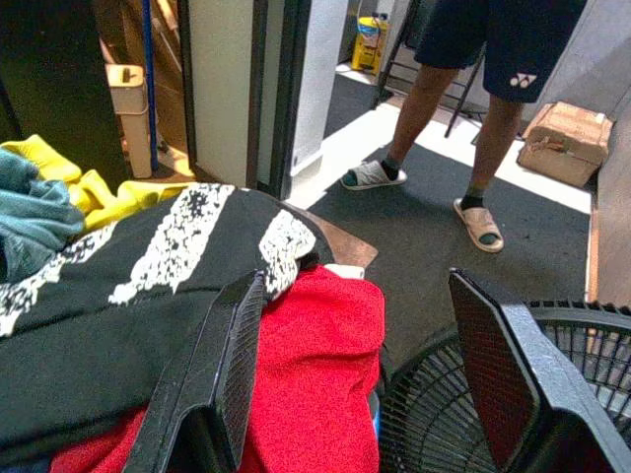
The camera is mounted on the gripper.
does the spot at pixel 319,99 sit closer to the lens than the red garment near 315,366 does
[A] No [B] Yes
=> A
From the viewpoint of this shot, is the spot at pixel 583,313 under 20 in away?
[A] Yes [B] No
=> A
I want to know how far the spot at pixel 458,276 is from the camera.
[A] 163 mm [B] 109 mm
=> B
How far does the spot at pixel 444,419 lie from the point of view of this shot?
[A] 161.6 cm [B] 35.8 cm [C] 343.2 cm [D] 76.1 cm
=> B
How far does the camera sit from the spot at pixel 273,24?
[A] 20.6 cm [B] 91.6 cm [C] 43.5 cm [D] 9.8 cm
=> B
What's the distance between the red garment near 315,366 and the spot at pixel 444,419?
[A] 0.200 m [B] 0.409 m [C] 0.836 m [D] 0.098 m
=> A
